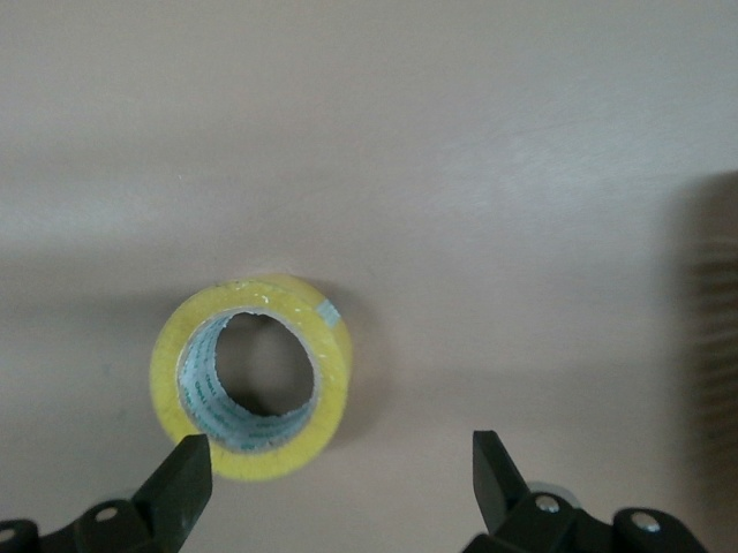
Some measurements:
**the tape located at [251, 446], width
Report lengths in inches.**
4

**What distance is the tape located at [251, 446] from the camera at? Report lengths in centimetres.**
24

